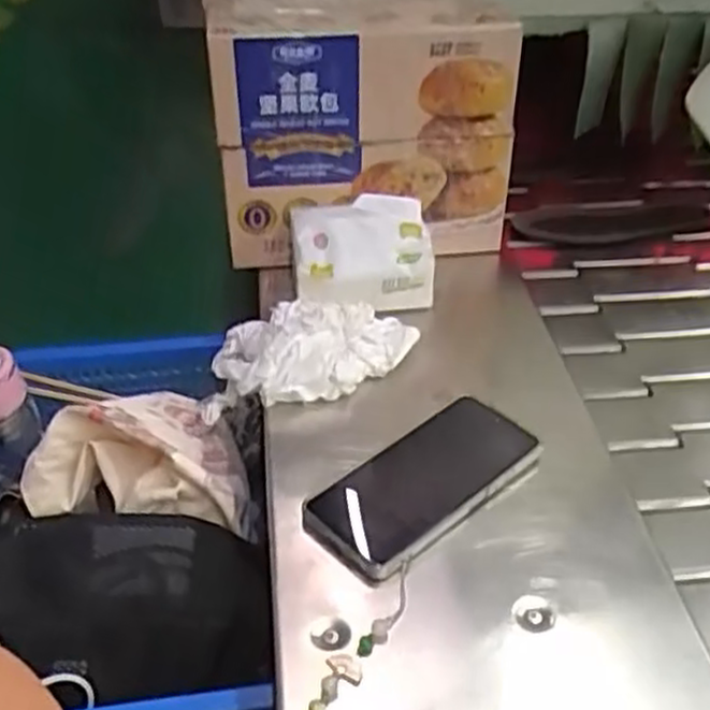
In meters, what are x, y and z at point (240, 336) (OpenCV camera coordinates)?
(-0.094, -0.015, 0.675)

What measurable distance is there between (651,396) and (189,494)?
40.5cm

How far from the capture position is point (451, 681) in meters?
0.471

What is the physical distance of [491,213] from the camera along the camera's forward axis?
0.812 meters

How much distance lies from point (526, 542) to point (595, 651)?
0.082m

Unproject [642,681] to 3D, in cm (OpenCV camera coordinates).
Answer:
(16.2, 18.4, 45.8)

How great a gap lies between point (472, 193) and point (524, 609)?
0.434 m

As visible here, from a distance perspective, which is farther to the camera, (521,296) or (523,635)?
(521,296)

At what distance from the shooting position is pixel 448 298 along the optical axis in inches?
33.79

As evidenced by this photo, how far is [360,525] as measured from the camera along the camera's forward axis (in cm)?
53.0

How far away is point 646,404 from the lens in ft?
2.365

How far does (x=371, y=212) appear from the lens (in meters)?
0.726

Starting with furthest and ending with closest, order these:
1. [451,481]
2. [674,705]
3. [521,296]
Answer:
[521,296], [451,481], [674,705]

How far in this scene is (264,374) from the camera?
62.8 centimetres

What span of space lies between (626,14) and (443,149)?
34.0 centimetres

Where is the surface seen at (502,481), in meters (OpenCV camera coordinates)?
(0.102, 0.088, 0.569)

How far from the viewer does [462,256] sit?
2.747 feet

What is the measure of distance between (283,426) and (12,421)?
222 millimetres

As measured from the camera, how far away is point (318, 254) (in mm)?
726

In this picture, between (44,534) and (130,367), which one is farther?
(130,367)

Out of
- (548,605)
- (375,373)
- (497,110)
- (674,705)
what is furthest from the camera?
(497,110)

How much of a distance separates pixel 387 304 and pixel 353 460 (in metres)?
0.192
